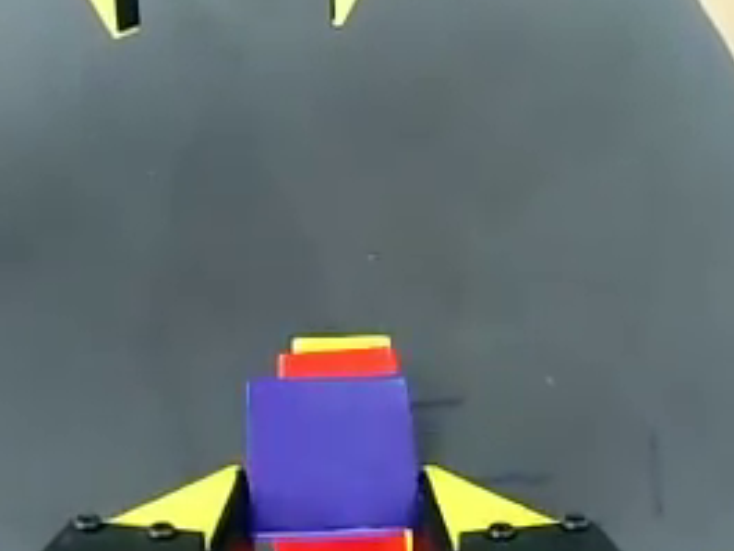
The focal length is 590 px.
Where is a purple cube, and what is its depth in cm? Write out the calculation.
Location: (330, 463)
Endpoints: (244, 459), (413, 454)
Size in pixels = sqrt((413 - 244)^2 + (459 - 454)^2) = 169 px
Real size ≈ 2.9 cm
Distance = focal length * real size / size in pixels = 590 * 2.9 / 169 = 10.1 cm
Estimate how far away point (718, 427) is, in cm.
25.6
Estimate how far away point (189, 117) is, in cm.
33.5
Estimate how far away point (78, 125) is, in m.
0.329
